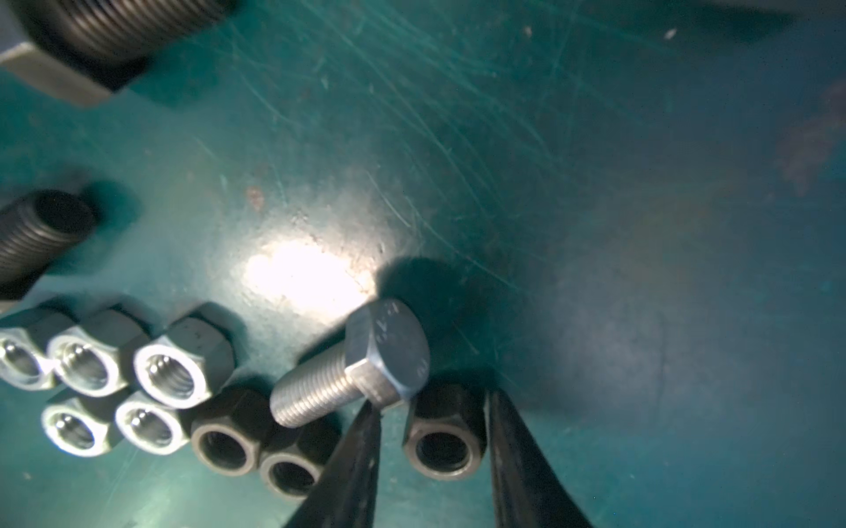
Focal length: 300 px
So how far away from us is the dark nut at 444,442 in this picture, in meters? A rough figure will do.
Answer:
About 0.09m.
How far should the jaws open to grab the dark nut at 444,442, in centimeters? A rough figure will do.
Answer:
About 2cm.
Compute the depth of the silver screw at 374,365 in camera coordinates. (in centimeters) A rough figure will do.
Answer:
About 7cm.
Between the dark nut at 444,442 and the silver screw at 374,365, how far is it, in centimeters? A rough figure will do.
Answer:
About 4cm.
